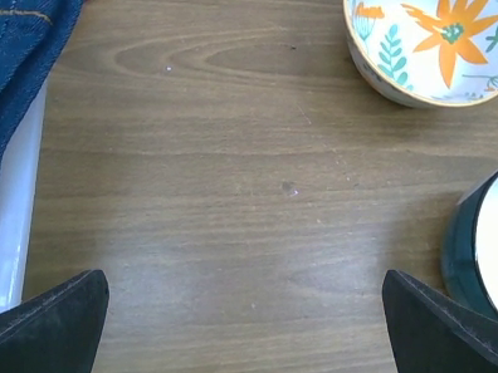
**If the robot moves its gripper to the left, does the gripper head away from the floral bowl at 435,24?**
yes

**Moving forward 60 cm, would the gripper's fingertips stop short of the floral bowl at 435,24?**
no

